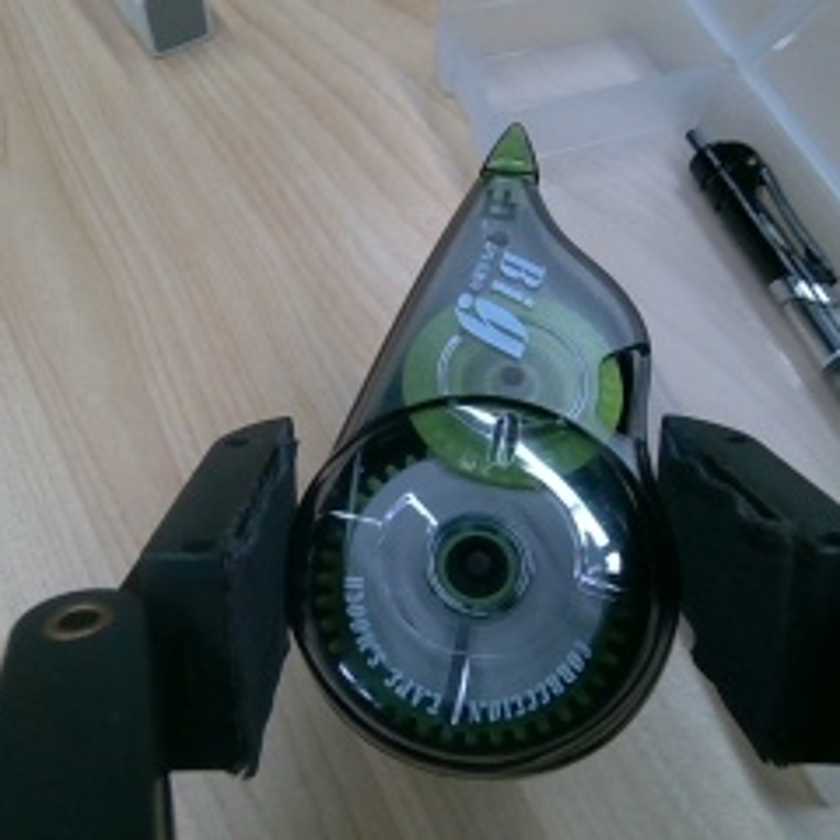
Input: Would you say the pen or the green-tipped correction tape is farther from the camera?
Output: The pen, I'd say.
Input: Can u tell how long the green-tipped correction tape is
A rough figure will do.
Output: Approximately 58 mm.
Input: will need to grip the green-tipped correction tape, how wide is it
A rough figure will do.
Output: Best guess: 38 mm.
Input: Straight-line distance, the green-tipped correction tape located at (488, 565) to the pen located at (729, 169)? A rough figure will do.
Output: About 163 mm apart.
